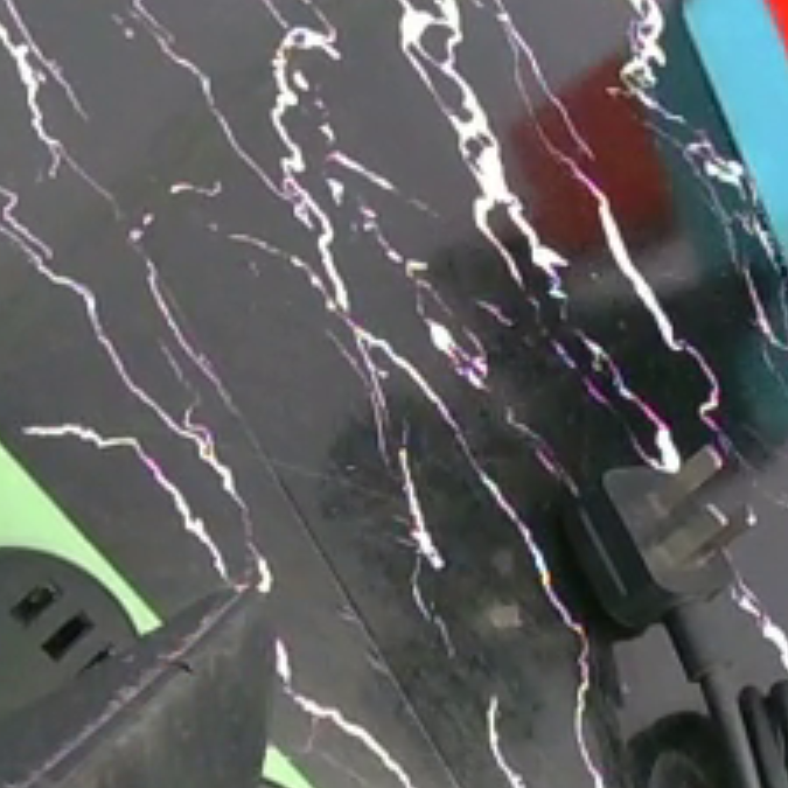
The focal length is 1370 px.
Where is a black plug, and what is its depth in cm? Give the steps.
Position in the image: (646, 530)
Edges: (586, 570), (726, 504)
Apparent size = sqrt((726 - 586)**2 + (570 - 504)**2) = 155 px
Physical size ~ 3.6 cm
Distance from the camera = focal length * physical size / apparent size = 1370 * 3.6 / 155 = 31.8 cm
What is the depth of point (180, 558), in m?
0.249
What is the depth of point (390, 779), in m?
0.265
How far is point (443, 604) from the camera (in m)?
0.294
